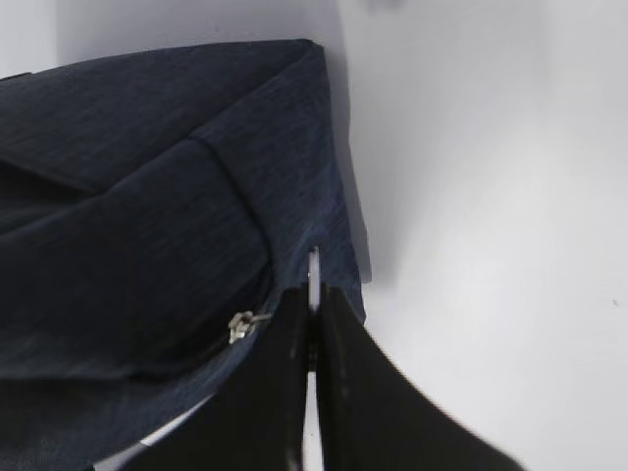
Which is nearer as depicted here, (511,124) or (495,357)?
(511,124)

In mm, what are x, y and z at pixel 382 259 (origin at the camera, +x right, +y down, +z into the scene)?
(34, 21, 244)

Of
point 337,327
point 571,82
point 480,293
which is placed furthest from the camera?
point 480,293

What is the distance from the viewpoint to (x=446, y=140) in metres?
0.197

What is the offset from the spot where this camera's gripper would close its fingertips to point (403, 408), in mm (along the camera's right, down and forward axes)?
(14, 2, -51)

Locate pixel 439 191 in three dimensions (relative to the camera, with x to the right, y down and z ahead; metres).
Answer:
(0.053, -0.011, 0.209)

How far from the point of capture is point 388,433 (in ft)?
0.208

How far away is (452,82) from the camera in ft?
0.609

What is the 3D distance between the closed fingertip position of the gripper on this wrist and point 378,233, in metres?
0.123

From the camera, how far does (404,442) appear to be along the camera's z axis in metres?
0.061

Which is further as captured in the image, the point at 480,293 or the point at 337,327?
the point at 480,293

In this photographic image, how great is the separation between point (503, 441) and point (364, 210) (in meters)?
0.140

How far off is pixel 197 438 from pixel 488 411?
22.4 centimetres

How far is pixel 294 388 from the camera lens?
0.251 ft

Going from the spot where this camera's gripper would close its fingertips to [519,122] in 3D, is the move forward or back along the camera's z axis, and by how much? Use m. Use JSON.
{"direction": "forward", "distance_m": 0.057}

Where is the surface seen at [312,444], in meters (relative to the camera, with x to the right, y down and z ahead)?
(-0.002, 0.156, 0.333)

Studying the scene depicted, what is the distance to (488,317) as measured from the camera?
0.223 metres

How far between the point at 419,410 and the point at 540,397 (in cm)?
18.8

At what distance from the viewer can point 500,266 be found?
208 millimetres

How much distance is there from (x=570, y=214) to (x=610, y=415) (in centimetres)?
9.5

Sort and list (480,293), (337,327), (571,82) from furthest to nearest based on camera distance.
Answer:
(480,293) → (571,82) → (337,327)

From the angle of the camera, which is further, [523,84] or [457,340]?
[457,340]

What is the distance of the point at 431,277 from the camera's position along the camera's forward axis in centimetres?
23.2

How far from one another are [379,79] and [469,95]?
0.126 feet

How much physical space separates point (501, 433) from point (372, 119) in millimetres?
173

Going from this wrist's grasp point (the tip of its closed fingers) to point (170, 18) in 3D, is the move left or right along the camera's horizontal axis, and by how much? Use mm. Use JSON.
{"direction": "left", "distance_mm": 74}

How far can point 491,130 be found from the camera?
0.608 feet
